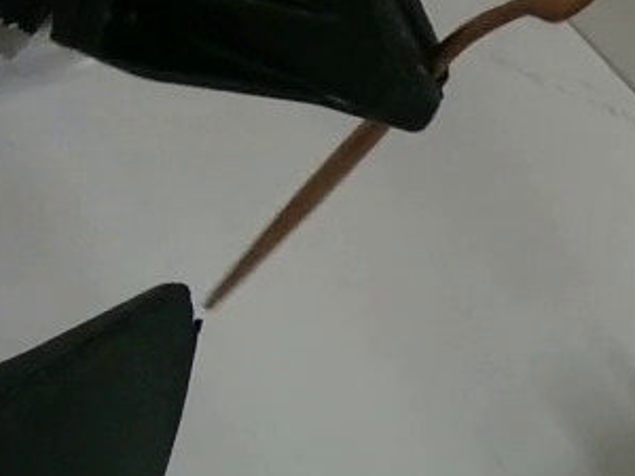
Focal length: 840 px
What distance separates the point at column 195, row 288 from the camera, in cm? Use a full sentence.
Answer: The distance between the lens and the point at column 195, row 288 is 54.4cm.
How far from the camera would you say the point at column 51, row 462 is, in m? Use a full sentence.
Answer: Measured from the camera, the point at column 51, row 462 is 0.106m away.
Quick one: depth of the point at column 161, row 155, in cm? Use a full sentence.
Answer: The camera is separated from the point at column 161, row 155 by 60.5cm.
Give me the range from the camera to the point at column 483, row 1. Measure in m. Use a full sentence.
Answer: The camera is separated from the point at column 483, row 1 by 0.707m.
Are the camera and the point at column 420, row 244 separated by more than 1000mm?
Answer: No
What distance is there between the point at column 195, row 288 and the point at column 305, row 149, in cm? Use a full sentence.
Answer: The point at column 195, row 288 and the point at column 305, row 149 are 13.3cm apart.
